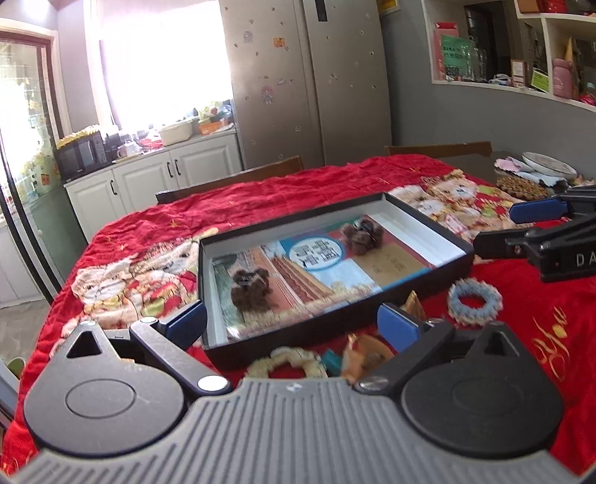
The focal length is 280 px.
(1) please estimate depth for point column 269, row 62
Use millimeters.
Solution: It's roughly 1227 mm from the lens.
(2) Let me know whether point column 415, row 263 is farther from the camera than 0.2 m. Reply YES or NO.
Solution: YES.
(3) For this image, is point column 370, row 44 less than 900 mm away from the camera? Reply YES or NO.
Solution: NO.
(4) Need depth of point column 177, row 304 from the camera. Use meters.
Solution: Roughly 0.324 m.
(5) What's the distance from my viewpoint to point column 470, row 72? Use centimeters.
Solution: Close to 94.0 cm.
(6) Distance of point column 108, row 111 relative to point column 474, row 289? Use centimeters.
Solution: They're about 249.5 cm apart.
